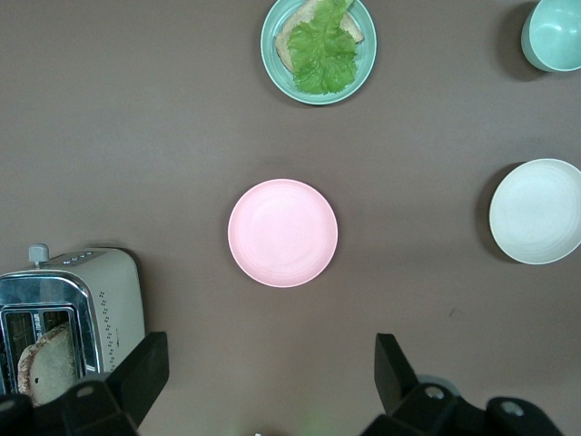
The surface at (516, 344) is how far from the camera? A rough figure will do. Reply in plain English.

I'd say 706 mm.

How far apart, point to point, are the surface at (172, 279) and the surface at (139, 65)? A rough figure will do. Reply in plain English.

392 mm or so.

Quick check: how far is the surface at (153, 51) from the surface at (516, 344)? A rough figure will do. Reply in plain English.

About 893 mm apart.

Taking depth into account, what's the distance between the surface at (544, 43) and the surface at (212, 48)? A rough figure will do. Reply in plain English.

About 586 mm, straight-line.

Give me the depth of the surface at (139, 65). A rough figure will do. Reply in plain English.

Maybe 618 mm.

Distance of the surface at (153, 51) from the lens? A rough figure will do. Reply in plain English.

Roughly 615 mm.

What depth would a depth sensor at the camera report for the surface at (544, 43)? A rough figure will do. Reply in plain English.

618 mm.

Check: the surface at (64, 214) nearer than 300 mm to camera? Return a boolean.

False

